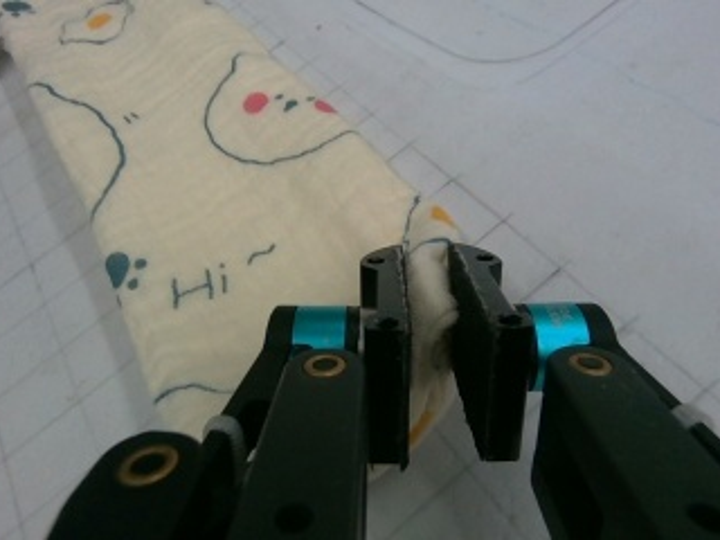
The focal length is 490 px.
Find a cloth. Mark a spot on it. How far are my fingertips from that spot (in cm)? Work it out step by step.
Where the fingertips would meet: at (413, 298), depth: about 11.2 cm
Cloth: at (244, 196), depth: about 12.5 cm
Forward = object depth - fingertip depth = 12.5 - 11.2 = 1.3 cm
Right of the fingertips: about -4.2 cm
Down from the fingertips: about -2.5 cm
Straight-line distance = sqrt(forward^2 + right^2 + down^2) = sqrt(1.3^2 + (-4.2)^2 + (-2.5)^2) = 5.1 cm
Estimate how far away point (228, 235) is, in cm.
12.0
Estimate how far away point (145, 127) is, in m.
0.157
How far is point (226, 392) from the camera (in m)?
0.099
